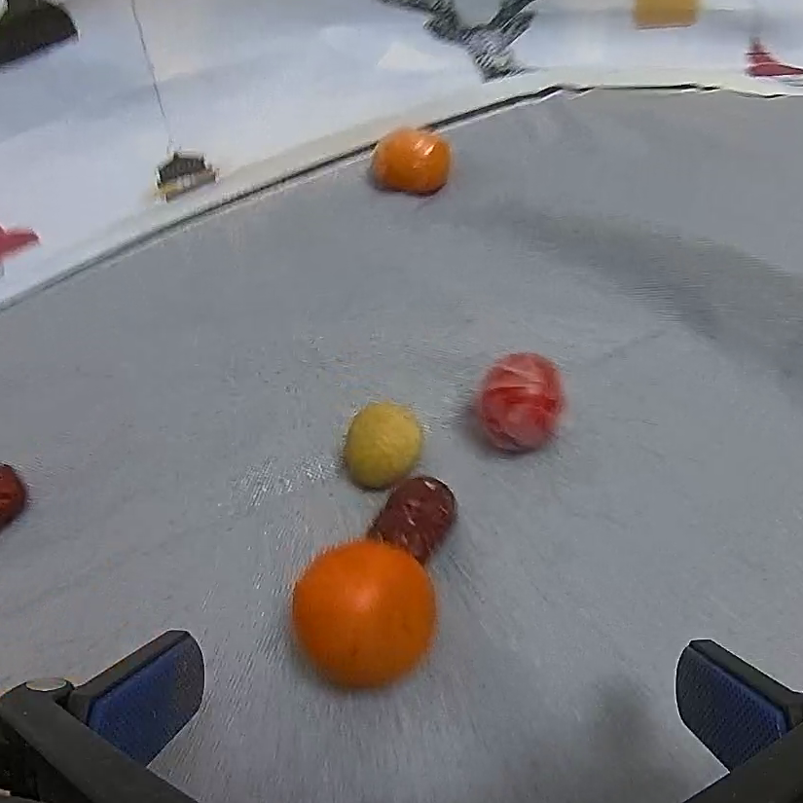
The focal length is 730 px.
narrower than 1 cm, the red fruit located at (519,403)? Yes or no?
No
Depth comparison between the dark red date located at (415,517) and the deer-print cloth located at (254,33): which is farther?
Looks like the deer-print cloth.
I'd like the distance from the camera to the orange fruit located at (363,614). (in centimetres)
Depth: 17.0 cm.
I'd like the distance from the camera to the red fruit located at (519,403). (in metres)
0.225 m, roughly.
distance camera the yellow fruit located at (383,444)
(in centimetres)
22.6 cm, roughly.
